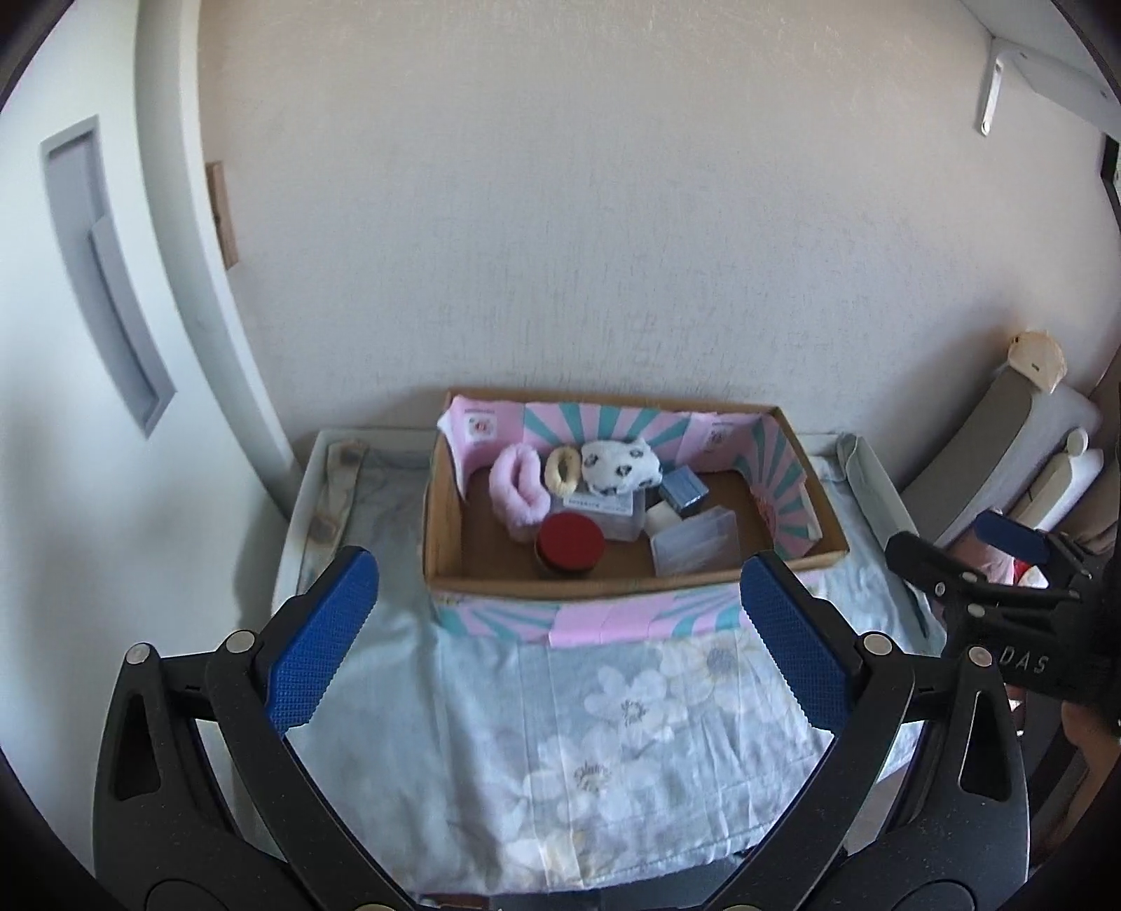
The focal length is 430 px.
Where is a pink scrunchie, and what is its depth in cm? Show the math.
Location: (517, 488)
Edges: (505, 447), (531, 543)
Apparent size = sqrt((531 - 505)**2 + (543 - 447)**2) = 99 px
Real size ~ 8.6 cm
Distance from the camera = focal length * real size / apparent size = 430 * 8.6 / 99 = 37.4 cm
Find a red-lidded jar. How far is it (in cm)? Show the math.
Location: (569, 544)
Edges: (538, 530), (600, 561)
Apparent size = sqrt((600 - 538)**2 + (561 - 530)**2) = 69 px
Real size ~ 5.5 cm
Distance from the camera = focal length * real size / apparent size = 430 * 5.5 / 69 = 34.3 cm
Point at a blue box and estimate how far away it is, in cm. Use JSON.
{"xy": [684, 488], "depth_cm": 40.7}
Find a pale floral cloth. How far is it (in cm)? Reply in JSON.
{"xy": [596, 736], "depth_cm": 28.2}
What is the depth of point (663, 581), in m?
0.276
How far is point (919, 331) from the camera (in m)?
0.368
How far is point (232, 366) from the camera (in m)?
0.228
